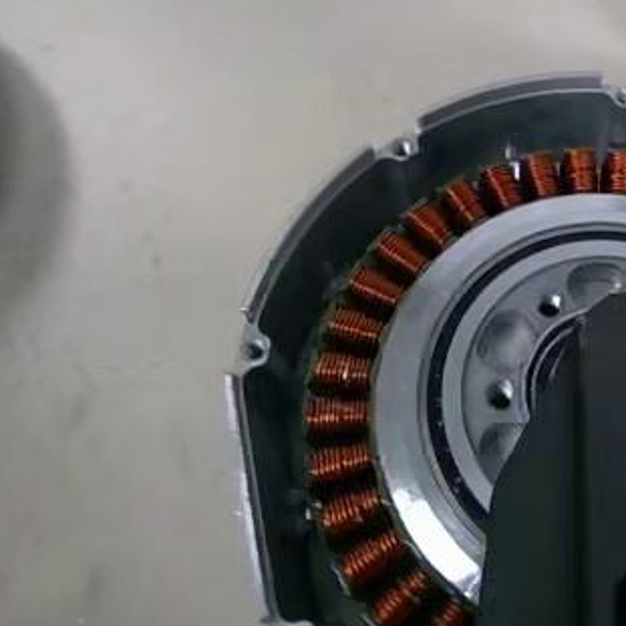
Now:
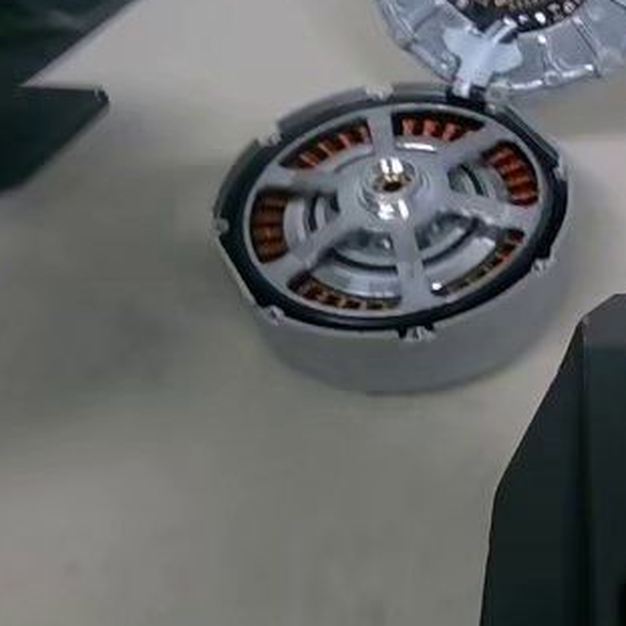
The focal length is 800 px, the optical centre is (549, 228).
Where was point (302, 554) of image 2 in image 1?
out of view
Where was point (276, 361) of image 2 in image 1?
hidden
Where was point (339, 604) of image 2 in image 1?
out of view
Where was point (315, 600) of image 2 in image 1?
out of view
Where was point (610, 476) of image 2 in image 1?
on the gripper
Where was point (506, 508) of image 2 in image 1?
on the gripper
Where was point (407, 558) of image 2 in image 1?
out of view
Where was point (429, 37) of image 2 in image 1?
out of view
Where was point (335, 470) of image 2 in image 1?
out of view
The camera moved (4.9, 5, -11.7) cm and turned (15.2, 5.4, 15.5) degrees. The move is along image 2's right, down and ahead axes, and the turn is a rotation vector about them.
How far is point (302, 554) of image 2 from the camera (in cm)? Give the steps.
Same point in image 1: out of view, so can't triangulate
Depth by eye ≈ 17.4 cm
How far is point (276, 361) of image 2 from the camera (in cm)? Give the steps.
Same point in image 1: hidden, so can't triangulate
Depth by eye ≈ 20.7 cm
